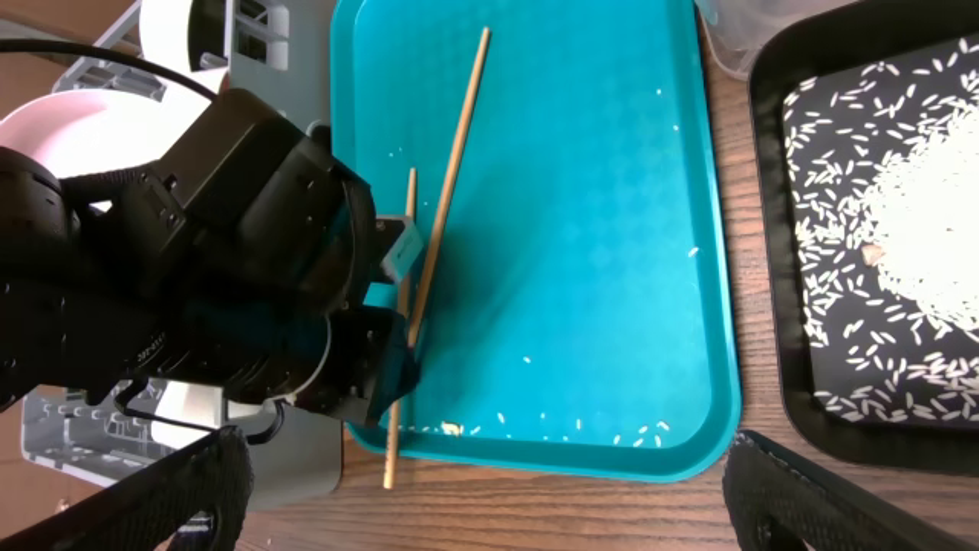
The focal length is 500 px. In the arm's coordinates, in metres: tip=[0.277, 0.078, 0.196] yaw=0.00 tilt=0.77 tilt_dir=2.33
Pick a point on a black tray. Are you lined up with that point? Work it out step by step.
Black tray: pixel (875, 29)
Going straight down, the gripper lands at: (699, 372)
Gap right in the picture ~ 0.081 m
Gap up in the picture ~ 0.151 m
Picture right, in the arm's axes = (cos(yaw), sin(yaw)) = (cos(0.00), sin(0.00)) = (1.000, 0.000)
Picture up, in the arm's axes = (-sin(yaw), cos(yaw)) = (0.000, 1.000)
Move = gap right * picture right + gap up * picture up = 0.081 * (1.000, 0.000) + 0.151 * (0.000, 1.000) = (0.081, 0.151) m
Target = tip + move = (0.277, 0.078) + (0.081, 0.151) = (0.358, 0.229) m
Distance to move = sqrt(0.081**2 + 0.151**2) = 0.171 m
Lined up (within 0.02 m)? 0.171 >= 0.02, so no
